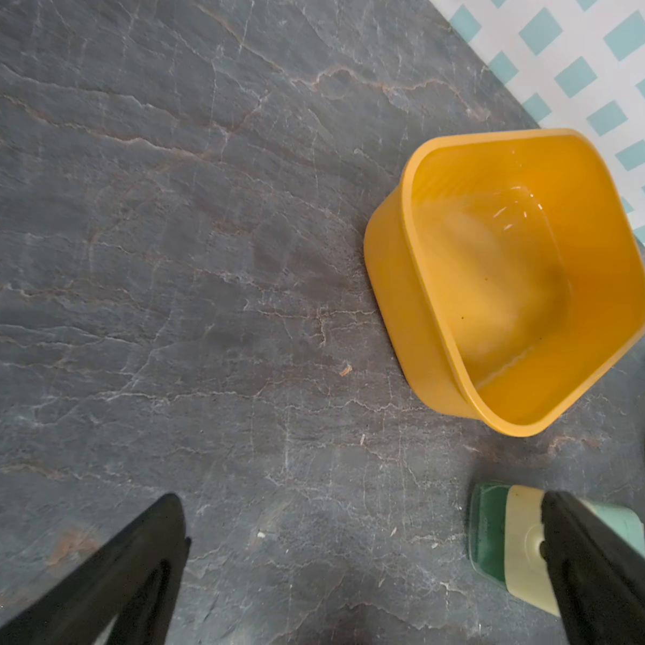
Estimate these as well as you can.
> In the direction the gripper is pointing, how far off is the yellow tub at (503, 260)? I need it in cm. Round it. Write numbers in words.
Twenty-three centimetres.
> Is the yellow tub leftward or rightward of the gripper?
Right.
